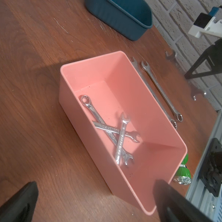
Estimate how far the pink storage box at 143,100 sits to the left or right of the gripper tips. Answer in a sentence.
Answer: The lateral shift required before the jaws line up with the pink storage box at 143,100 is 0.101 metres right.
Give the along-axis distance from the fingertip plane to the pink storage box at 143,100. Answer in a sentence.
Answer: Along the gripper's pointing direction, the pink storage box at 143,100 lies ahead of the fingertips by 0.192 metres.
